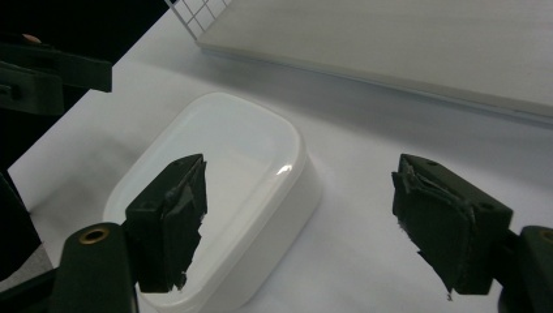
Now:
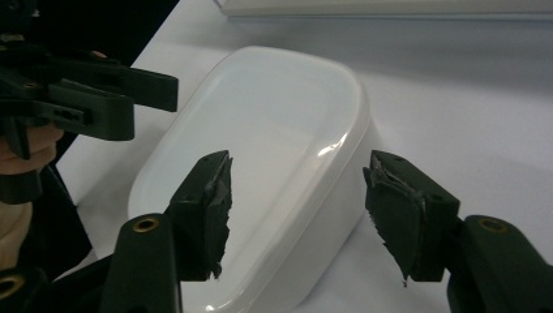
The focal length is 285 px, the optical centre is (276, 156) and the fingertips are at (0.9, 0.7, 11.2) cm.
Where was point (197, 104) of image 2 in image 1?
[173, 132]
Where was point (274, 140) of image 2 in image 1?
[237, 167]
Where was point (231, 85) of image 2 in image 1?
[202, 121]
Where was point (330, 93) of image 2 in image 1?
[278, 137]
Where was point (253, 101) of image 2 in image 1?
[220, 136]
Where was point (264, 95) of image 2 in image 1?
[228, 133]
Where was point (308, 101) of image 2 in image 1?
[262, 140]
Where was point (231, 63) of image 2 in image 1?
[202, 102]
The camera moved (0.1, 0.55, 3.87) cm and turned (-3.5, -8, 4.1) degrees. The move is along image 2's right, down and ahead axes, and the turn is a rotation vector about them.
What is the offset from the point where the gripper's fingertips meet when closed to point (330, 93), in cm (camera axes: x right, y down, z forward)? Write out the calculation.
Same point in image 1: (278, 137)
Lens distortion: small
Without the rotation = (278, 137) rotated by (3.5, 8, -4.1) degrees = (316, 118)
Disparity in y = 118 − 93 = 25 px
Pixels from centre = 118 − 156 = -38 px
Depth = (focal length × move down − pixels from centre × move ahead) / disparity = (285 × 0.55 − (-38) × 3.87) / 25 = (156.75 − (-147.06)) / 25 = 303.81 / 25 = 12.2 cm
Right of the camera = (x − centre x) × depth / focal length = (330 − 276) × 12.2 / 285 = 2.3 cm
Down from the camera = (y − centre y) × depth / focal length = (93 − 156) × 12.2 / 285 = -2.7 cm
From the fingertips = (right, down, depth) − fingertips = (2.3, -2.7, 12.2) − (0.9, 0.7, 11.2) = (1.4, -3.4, 1.0) cm
Is that point where the fingertips would close? no
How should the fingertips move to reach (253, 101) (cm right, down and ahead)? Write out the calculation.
Same point in image 1: (220, 136)
Lens distortion: small
Without the rotation = (220, 136) rotated by (3.5, 8, -4.1) degrees = (258, 122)
Disparity in y = 122 − 101 = 21 px
Pixels from centre = 122 − 156 = -34 px
Depth = (focal length × move down − pixels from centre × move ahead) / disparity = (285 × 0.55 − (-34) × 3.87) / 21 = (156.75 − (-131.58)) / 21 = 288.33 / 21 = 13.7 cm
Right of the camera = (x − centre x) × depth / focal length = (253 − 276) × 13.7 / 285 = -1.1 cm
Down from the camera = (y − centre y) × depth / focal length = (101 − 156) × 13.7 / 285 = -2.6 cm
From the fingertips = (right, down, depth) − fingertips = (-1.1, -2.6, 13.7) − (0.9, 0.7, 11.2) = (-2.0, -3.3, 2.5) cm
Is that point where the fingertips would close? no
